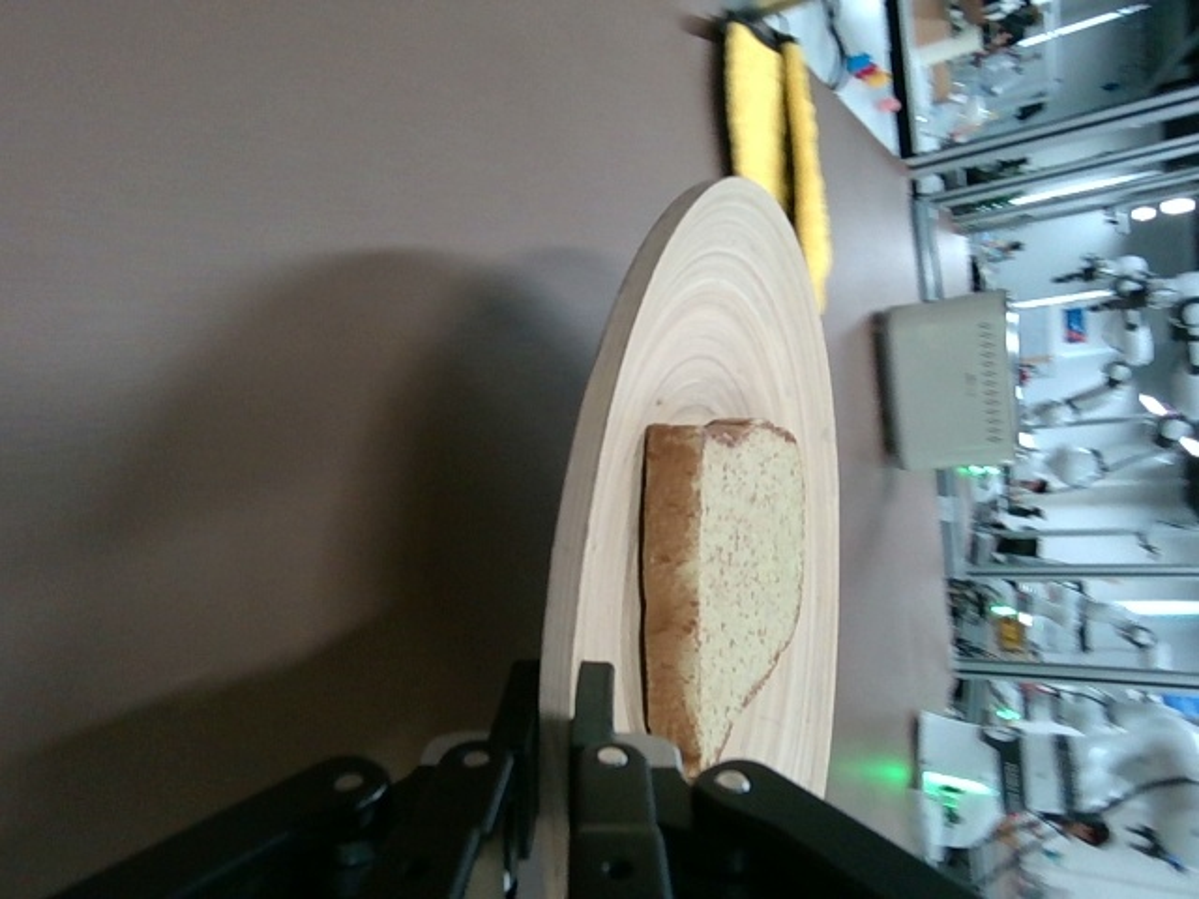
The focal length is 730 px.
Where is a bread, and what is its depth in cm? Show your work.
Pixel: (722, 501)
Opposite edges: (722, 420), (722, 748)
Apparent size = 748 - 420 = 328 px
Actual size ≈ 11.0 cm
Distance from the camera = focal length · actual size / apparent size = 730 · 11.0 / 328 = 24.5 cm
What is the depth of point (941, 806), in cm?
108.5
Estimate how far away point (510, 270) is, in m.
0.28
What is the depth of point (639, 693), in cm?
22.5
